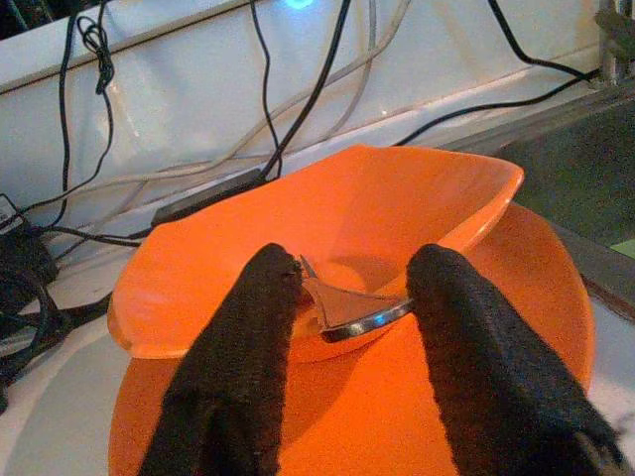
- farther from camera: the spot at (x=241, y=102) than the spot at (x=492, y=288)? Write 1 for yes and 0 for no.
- 1
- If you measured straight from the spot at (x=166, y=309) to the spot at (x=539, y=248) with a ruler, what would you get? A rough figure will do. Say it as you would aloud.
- Nineteen centimetres.
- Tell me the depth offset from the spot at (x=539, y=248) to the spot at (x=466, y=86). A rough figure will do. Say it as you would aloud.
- Twenty-nine centimetres.
